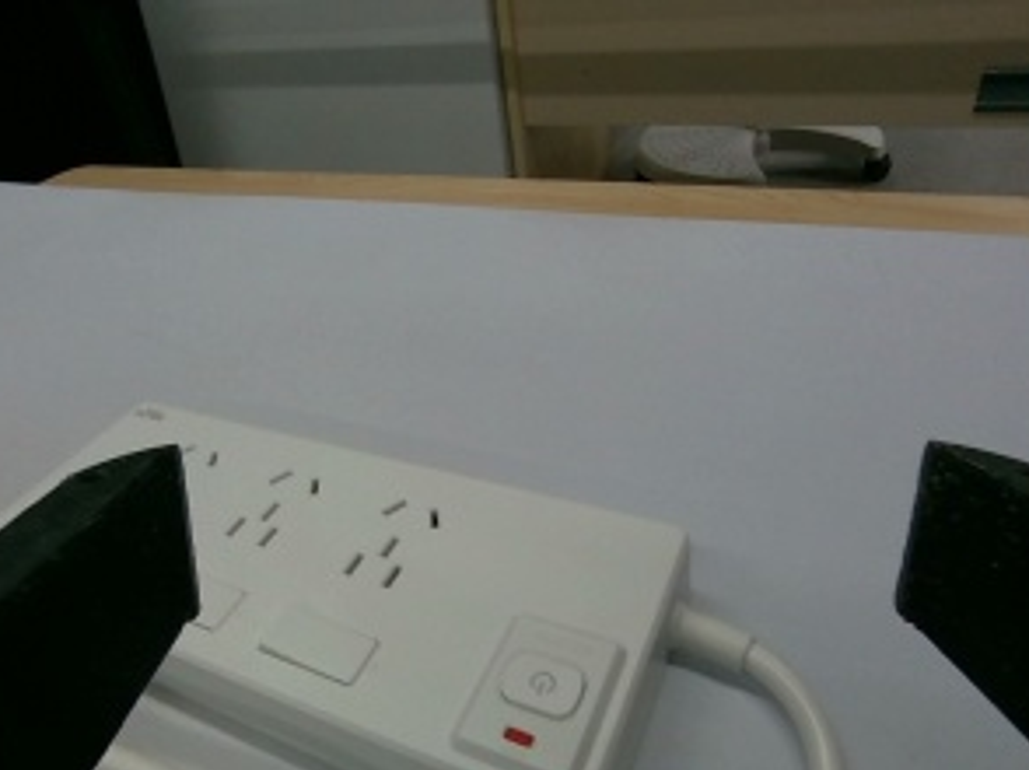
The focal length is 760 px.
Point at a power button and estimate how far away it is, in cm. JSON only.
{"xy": [544, 684], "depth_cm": 17.1}
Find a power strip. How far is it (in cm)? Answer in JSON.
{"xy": [425, 638], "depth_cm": 18.8}
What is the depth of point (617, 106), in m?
1.39
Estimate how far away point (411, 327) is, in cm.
35.9
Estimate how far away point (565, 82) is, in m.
1.39
